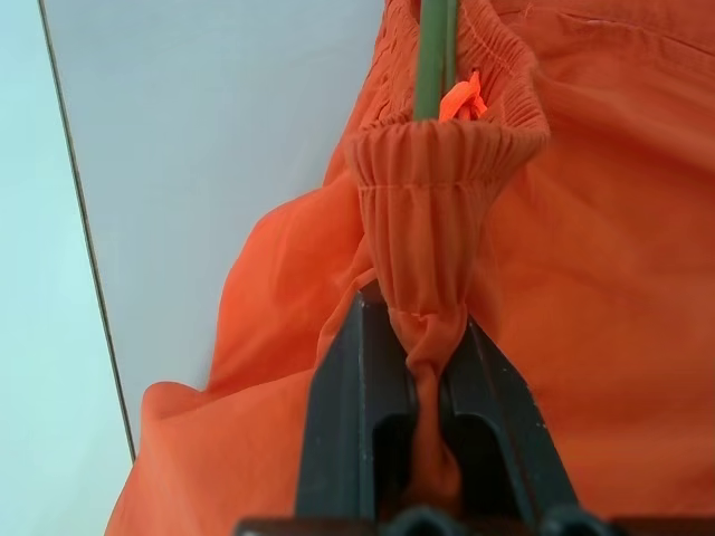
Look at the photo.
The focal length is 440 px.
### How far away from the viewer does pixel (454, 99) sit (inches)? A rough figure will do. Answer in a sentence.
I'd estimate 4 inches.

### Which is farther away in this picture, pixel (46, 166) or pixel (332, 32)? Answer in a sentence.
Pixel (46, 166) is farther.

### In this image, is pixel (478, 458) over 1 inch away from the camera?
yes

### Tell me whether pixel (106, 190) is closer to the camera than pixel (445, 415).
no

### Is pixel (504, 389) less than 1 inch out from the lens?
no

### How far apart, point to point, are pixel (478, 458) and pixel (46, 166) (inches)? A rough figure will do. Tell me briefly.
Approximately 14 inches.

